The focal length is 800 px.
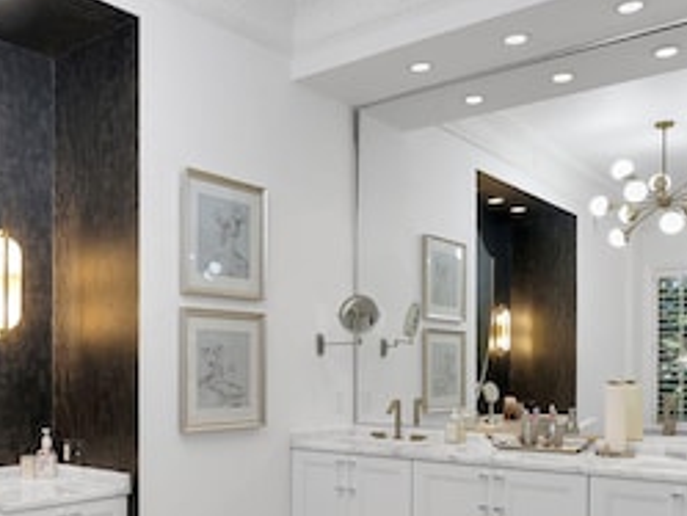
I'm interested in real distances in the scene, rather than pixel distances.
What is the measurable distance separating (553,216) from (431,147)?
815 mm

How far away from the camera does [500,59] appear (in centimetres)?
403

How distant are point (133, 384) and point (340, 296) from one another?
1.50 meters

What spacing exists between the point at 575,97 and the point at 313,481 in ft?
7.27

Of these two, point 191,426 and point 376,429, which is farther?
point 376,429

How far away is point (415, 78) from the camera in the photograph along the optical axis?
428 centimetres

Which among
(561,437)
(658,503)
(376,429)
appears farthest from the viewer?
(376,429)

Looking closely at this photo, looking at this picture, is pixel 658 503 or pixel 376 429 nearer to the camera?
pixel 658 503

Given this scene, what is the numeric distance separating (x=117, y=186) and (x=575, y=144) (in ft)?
7.00

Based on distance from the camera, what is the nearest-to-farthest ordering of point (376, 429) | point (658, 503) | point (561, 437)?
point (658, 503) → point (561, 437) → point (376, 429)

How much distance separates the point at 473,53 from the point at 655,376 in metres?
1.67

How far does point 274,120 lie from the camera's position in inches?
164

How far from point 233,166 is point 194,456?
4.55 ft

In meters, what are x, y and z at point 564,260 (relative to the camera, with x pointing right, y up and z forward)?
(1.00, -0.04, 3.91)

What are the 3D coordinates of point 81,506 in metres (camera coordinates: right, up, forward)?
(-1.06, -1.00, 3.01)

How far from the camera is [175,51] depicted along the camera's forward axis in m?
3.66

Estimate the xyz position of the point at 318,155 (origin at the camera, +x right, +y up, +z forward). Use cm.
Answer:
(-16, 52, 443)

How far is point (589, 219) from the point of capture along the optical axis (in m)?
3.82

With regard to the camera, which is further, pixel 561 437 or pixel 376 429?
pixel 376 429

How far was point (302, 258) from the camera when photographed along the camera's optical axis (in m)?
4.23

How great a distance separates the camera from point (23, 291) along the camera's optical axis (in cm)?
353

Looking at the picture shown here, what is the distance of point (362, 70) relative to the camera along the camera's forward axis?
4.18m

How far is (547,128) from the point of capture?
4.12 m
